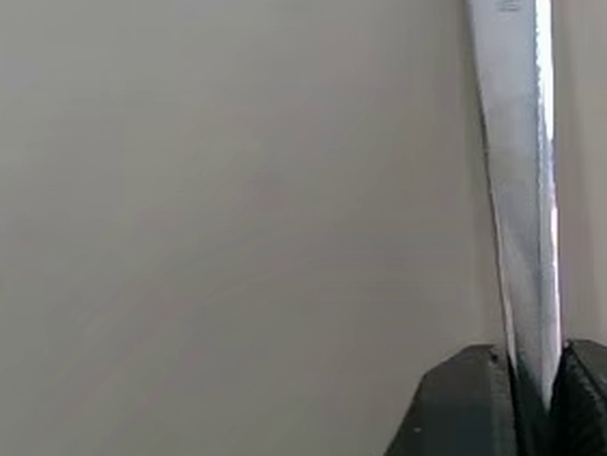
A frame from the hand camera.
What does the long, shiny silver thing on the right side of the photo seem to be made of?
Shiny metal
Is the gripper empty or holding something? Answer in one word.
Holding
How far does the spot at pixel (517, 239) lie from the point of view of this shot?
4.0 inches
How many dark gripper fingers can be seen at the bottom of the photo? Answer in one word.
Two
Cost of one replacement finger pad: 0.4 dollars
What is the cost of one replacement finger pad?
0.4 dollars
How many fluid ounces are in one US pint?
16 fluid ounces
